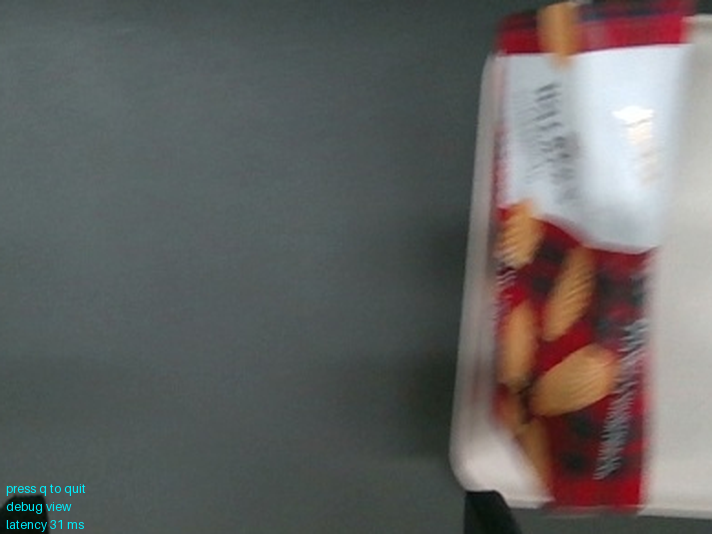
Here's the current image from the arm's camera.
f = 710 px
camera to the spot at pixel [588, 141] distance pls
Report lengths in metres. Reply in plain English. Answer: Depth: 0.249 m.
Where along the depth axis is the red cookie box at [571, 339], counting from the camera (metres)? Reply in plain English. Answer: About 0.278 m from the camera.
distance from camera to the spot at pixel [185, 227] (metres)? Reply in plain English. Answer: The spot at pixel [185, 227] sits about 0.381 m away.
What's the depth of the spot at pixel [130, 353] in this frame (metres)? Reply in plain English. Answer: Its depth is about 0.394 m.
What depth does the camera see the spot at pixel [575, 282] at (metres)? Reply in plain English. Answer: Roughly 0.273 m from the viewpoint.
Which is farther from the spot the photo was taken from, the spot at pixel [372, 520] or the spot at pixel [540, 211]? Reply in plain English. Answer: Farther: the spot at pixel [372, 520]
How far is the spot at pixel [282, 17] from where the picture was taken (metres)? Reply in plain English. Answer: Somewhere near 0.362 m.
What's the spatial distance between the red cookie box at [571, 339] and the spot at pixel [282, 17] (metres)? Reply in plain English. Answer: They're about 0.213 m apart.
